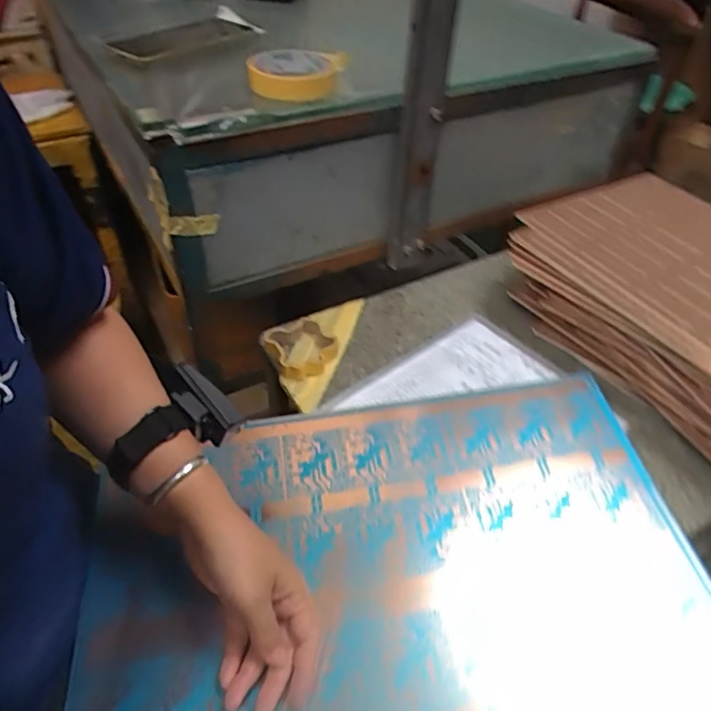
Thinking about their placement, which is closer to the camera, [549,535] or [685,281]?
[549,535]

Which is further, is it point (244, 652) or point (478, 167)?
point (478, 167)

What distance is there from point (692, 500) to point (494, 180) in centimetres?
51.0

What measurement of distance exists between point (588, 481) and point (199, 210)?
443 mm

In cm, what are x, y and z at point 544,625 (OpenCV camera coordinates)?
(14.6, 20.9, 42.4)

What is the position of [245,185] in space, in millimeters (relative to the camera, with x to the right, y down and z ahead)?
(-104, -161, 520)

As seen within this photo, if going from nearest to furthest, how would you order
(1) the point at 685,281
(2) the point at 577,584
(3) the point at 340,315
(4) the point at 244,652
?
(4) the point at 244,652 < (2) the point at 577,584 < (1) the point at 685,281 < (3) the point at 340,315

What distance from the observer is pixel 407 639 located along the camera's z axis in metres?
0.420

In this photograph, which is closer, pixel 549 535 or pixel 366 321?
pixel 549 535

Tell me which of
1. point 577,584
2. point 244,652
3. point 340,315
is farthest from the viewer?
point 340,315

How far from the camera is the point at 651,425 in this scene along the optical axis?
0.575 meters

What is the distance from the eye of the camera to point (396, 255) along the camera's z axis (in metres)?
0.672

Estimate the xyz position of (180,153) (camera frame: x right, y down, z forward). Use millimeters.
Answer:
(-154, -178, 485)

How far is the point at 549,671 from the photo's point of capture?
15.96 inches

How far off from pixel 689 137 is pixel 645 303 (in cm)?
168.9

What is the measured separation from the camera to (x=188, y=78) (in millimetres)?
880

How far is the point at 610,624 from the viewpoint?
1.391 ft

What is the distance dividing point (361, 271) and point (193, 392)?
647 millimetres

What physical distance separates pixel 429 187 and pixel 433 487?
12.63 inches

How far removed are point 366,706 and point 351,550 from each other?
0.114 meters

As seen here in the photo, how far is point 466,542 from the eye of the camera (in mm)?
466

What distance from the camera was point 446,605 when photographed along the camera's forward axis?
433mm

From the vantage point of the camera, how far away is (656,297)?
56.2 centimetres
